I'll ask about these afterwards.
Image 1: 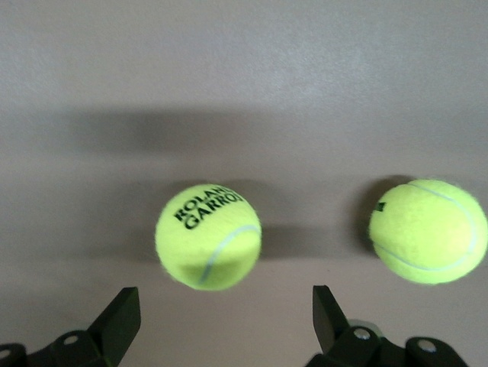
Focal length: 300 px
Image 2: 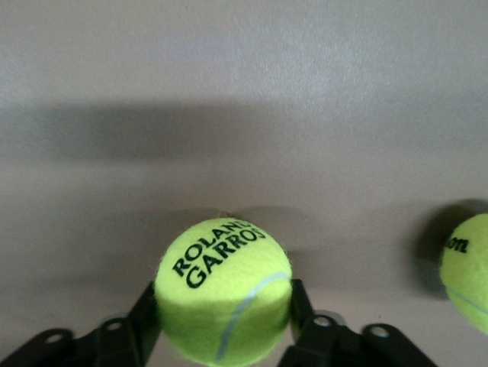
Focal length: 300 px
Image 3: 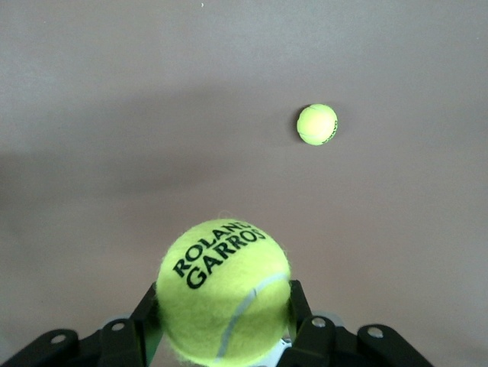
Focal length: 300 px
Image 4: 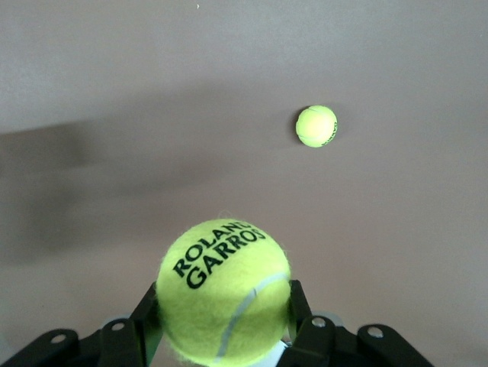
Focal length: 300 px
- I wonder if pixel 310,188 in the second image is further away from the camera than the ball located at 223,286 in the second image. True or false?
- true
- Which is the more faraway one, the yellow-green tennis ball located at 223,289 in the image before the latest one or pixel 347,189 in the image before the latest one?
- pixel 347,189 in the image before the latest one
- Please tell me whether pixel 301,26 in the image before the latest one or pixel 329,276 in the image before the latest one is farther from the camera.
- pixel 329,276 in the image before the latest one
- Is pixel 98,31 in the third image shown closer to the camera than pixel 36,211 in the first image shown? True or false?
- false
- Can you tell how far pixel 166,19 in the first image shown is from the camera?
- about 0.187 m
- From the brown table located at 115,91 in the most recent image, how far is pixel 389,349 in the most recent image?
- about 0.521 m
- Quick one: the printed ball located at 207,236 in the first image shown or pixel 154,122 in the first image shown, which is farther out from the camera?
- pixel 154,122 in the first image shown
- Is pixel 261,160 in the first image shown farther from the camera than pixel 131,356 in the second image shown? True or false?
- true
